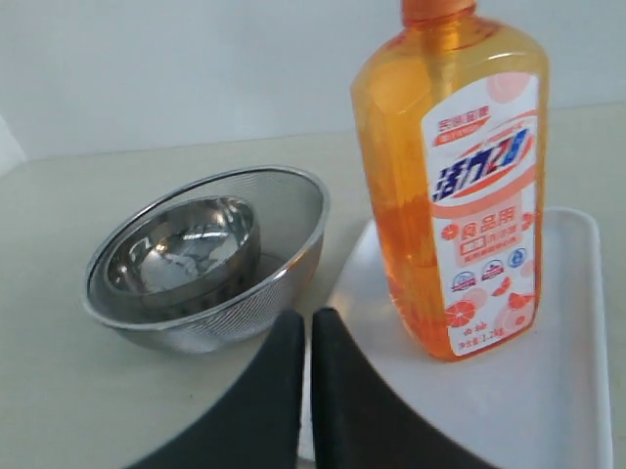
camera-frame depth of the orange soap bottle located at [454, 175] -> I'd estimate 24.9 centimetres.
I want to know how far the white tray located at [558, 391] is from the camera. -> It's roughly 29.4 centimetres from the lens.
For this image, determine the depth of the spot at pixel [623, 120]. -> Roughly 53.3 centimetres from the viewpoint.
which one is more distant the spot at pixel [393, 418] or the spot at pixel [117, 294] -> The spot at pixel [117, 294] is further away.
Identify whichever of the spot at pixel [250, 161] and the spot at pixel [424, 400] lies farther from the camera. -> The spot at pixel [250, 161], by depth.
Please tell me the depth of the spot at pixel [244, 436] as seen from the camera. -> Estimated at 6.6 centimetres.
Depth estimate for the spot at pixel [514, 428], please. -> The camera is 28.3 centimetres from the spot at pixel [514, 428].
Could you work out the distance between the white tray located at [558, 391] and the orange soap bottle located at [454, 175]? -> Estimated: 15.5 centimetres.
